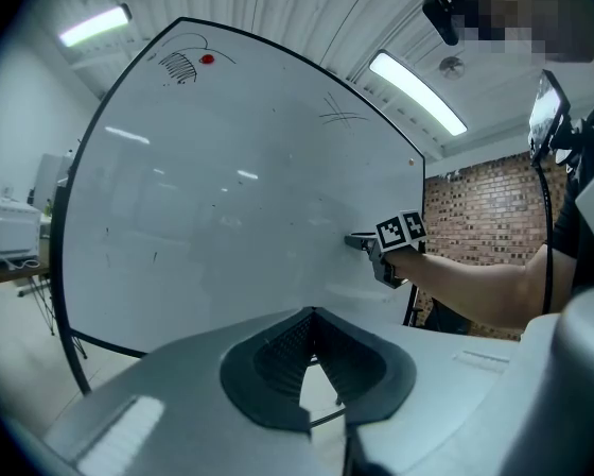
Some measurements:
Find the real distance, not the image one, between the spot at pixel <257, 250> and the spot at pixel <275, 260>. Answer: Straight line: 4.7 cm.
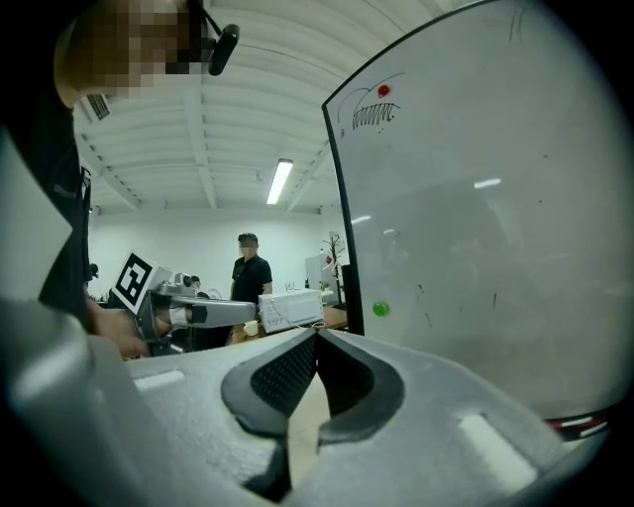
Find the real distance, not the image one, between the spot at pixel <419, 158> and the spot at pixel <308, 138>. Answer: Straight line: 209.9 cm.
